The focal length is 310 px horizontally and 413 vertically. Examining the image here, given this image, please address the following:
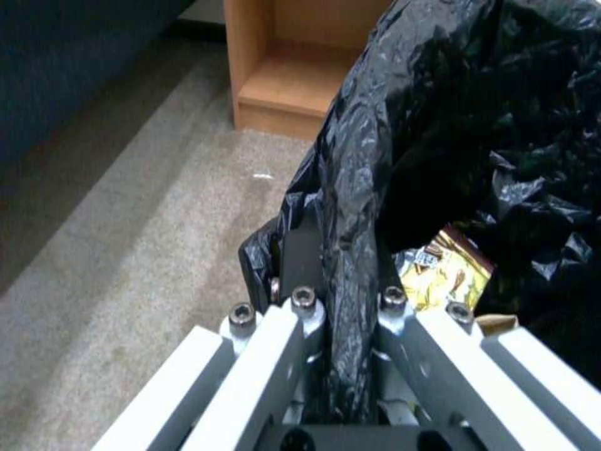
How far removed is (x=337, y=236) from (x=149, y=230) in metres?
0.54

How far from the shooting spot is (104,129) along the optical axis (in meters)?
0.73

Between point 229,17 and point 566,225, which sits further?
point 229,17

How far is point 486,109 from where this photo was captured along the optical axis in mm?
171

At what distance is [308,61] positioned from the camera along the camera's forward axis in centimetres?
81.4

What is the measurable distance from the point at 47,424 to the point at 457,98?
1.647 ft

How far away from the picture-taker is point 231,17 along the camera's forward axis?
61.7 cm

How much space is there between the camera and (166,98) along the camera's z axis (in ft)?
2.67

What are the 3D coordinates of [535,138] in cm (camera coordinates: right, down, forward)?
(14.4, -4.0, 18.4)

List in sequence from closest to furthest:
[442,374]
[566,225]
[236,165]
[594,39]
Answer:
[442,374]
[594,39]
[566,225]
[236,165]

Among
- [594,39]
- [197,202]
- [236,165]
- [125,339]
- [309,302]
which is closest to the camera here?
[309,302]

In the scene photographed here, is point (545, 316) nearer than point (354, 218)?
No

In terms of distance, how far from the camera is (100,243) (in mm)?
532

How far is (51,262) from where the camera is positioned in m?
0.50

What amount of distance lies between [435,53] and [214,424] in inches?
5.14

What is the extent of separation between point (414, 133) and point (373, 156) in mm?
60

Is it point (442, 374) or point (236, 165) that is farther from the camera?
point (236, 165)

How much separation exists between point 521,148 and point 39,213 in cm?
73.3

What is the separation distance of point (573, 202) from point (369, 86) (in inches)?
6.81

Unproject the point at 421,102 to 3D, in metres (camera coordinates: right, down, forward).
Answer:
(0.055, -0.041, 0.136)

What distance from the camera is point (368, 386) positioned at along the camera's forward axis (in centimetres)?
8.9

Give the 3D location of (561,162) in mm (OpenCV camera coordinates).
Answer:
(163, -29, 187)

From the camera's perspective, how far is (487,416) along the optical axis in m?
0.06
